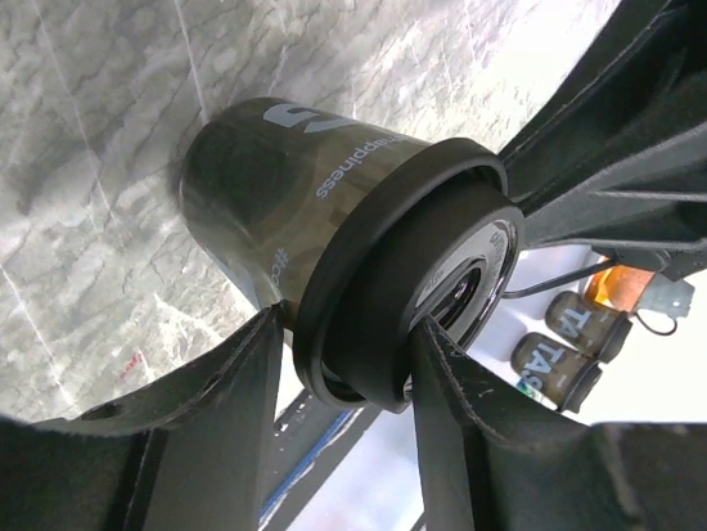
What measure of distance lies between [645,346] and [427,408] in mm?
809

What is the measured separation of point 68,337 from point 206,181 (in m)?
0.08

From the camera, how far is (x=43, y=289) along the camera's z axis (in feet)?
0.55

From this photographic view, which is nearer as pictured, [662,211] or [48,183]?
[48,183]

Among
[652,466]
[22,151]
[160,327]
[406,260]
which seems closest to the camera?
[652,466]

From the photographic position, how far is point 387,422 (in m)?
0.46

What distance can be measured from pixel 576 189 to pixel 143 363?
183 millimetres

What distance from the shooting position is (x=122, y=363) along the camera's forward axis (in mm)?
208

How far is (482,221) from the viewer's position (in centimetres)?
12.7

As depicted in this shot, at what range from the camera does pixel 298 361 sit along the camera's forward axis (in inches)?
5.23

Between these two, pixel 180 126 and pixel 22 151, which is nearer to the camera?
pixel 22 151

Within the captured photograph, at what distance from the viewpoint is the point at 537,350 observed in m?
0.69

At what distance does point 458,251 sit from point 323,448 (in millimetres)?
296

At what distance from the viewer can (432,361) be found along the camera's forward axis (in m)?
0.10

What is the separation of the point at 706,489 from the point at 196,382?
79 millimetres

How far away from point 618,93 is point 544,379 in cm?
57.0

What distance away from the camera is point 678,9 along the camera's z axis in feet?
0.49

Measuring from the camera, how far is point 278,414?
321mm

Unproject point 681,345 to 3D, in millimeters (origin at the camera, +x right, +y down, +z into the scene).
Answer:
(502, 122, 750)

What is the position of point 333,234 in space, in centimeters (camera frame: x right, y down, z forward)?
(-0.5, -0.8, 12.7)

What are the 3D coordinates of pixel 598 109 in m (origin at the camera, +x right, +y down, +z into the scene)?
(0.086, -0.055, 0.173)

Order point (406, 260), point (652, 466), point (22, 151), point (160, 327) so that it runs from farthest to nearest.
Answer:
point (160, 327)
point (22, 151)
point (406, 260)
point (652, 466)

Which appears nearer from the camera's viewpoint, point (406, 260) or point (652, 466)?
point (652, 466)
